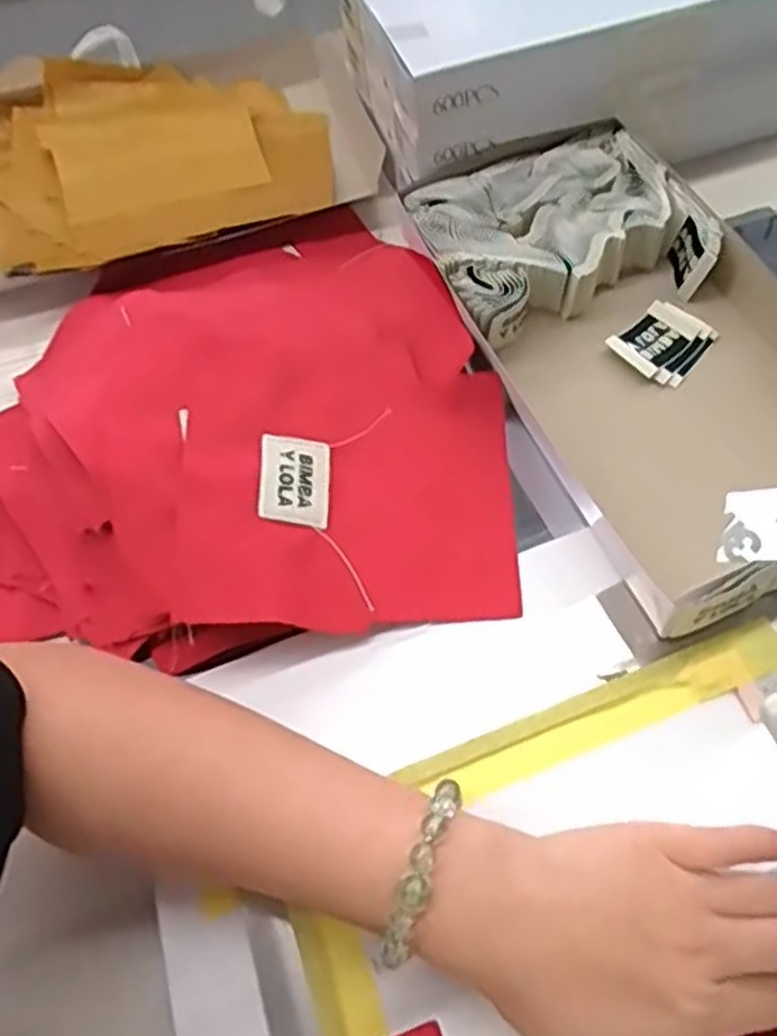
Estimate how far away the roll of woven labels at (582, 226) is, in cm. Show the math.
Opposite edges: (443, 275), (699, 200)
Physical span: about 16.5 cm
Span in the image = sqrt((699 - 443)^2 + (275 - 200)^2) = 267 px
Focal length: about 810 px
Distance = focal length * physical span / span in the image = 810 * 16.5 / 267 = 50.1 cm
